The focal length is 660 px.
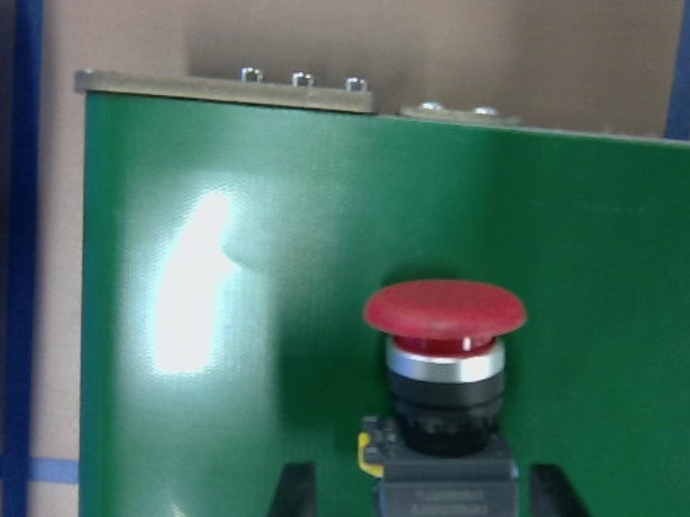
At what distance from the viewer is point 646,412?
0.184 meters

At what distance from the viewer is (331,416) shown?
0.613 ft

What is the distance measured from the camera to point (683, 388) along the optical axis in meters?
0.183

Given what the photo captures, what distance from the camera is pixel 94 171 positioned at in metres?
0.181

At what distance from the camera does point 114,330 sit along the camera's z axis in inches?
7.33

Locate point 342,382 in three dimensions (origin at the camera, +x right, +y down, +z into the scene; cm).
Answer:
(-0.1, 3.5, 18.6)

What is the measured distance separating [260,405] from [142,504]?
45mm

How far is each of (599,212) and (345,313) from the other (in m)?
0.075

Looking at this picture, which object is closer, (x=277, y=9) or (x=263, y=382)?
(x=263, y=382)

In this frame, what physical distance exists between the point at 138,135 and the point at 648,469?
17.1 cm

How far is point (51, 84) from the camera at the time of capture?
0.246 m

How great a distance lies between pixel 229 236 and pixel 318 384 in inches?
1.90

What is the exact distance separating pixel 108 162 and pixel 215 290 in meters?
0.044

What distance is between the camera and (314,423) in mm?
188

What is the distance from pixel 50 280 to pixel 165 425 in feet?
0.322

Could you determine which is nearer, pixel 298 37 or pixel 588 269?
pixel 588 269

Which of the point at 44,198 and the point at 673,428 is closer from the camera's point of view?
the point at 673,428

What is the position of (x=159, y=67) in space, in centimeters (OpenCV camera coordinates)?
(-6.7, -7.0, 24.4)

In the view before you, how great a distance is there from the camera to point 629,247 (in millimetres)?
178

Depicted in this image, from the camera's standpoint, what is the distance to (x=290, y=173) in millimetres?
179

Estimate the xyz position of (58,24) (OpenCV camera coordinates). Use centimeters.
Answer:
(-10.3, -8.4, 24.4)
